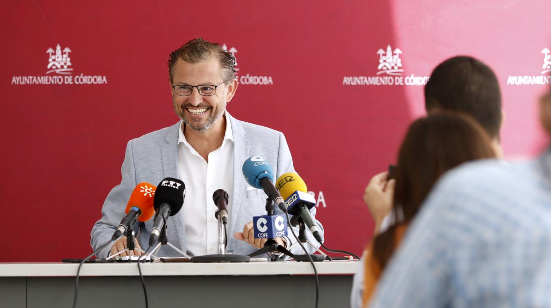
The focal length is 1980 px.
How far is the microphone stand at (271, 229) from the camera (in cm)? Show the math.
Edge pixels: (270, 198), (270, 260)
Physical span across the line of sight: about 13.3 cm
Span in pixels = 260 - 198 = 62 px
Distance = focal length * physical span / span in pixels = 1980 * 13.3 / 62 = 424.7 cm
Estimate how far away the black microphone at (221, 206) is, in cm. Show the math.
Edge pixels: (221, 189), (219, 220)
Physical span across the line of sight: about 6.6 cm
Span in pixels = sqrt((221 - 219)^2 + (220 - 189)^2) = 31 px
Distance = focal length * physical span / span in pixels = 1980 * 6.6 / 31 = 421.5 cm
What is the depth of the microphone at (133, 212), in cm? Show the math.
Edge pixels: (149, 183), (127, 235)
Physical span across the line of sight: about 12.1 cm
Span in pixels = sqrt((149 - 127)^2 + (235 - 183)^2) = 56 px
Distance = focal length * physical span / span in pixels = 1980 * 12.1 / 56 = 427.8 cm
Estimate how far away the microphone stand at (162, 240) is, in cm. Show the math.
Edge pixels: (145, 255), (189, 255)
Physical span across the line of sight: about 9.3 cm
Span in pixels = 189 - 145 = 44 px
Distance = focal length * physical span / span in pixels = 1980 * 9.3 / 44 = 418.5 cm
